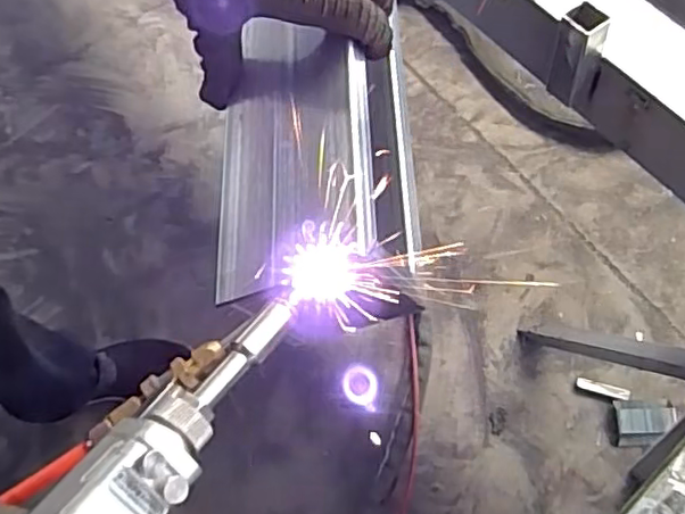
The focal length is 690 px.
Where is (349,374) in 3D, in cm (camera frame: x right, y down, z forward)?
(1.6, 20.6, 119.9)

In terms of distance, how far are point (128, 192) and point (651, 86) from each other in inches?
44.86

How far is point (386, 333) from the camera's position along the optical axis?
48.15 inches

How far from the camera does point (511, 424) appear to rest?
3.738 feet

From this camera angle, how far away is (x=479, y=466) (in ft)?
3.66

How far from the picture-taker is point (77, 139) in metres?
1.51

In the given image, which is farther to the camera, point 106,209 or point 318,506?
point 106,209

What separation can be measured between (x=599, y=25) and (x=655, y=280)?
0.83 meters

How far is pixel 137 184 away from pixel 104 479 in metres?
1.24

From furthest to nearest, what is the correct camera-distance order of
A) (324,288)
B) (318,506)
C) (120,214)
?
1. (120,214)
2. (318,506)
3. (324,288)

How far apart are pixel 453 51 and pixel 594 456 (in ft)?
2.98

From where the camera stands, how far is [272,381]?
121.6cm

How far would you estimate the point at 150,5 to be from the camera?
5.577 ft

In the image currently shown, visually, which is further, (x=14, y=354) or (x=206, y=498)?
(x=206, y=498)

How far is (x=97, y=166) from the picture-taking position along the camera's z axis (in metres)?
1.49

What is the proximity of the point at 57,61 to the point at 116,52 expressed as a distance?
0.404 ft

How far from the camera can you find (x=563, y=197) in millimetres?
1332

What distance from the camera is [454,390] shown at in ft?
3.87

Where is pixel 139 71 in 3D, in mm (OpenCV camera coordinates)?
(-437, -407, 1582)

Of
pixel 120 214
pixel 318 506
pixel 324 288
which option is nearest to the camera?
pixel 324 288

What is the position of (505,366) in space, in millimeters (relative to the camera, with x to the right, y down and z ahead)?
(291, 195, 1187)

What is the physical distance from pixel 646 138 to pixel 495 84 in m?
0.95

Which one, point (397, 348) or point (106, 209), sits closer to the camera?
point (397, 348)
